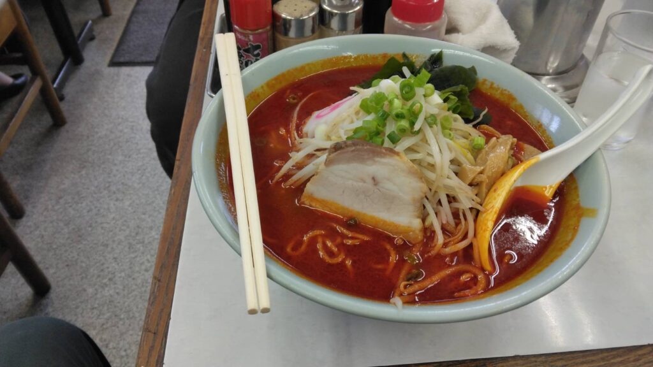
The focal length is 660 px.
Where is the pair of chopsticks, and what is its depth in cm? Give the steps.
Location: (242, 176)
Opposite edges: (226, 33), (262, 311)
Size in pixels = sqrt((262 - 226)**2 + (311 - 33)**2) = 280 px
Actual size ~ 14.7 cm
Distance from the camera = focal length * actual size / size in pixels = 660 * 14.7 / 280 = 34.6 cm
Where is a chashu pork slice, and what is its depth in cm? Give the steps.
Location: (370, 188)
Opposite edges: (320, 169), (420, 208)
Size in pixels = sqrt((420 - 320)**2 + (208 - 169)**2) = 107 px
Actual size ~ 6.2 cm
Distance from the camera = focal length * actual size / size in pixels = 660 * 6.2 / 107 = 38.2 cm
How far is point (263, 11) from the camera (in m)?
0.47
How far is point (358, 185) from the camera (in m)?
0.38
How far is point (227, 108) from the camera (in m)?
0.38
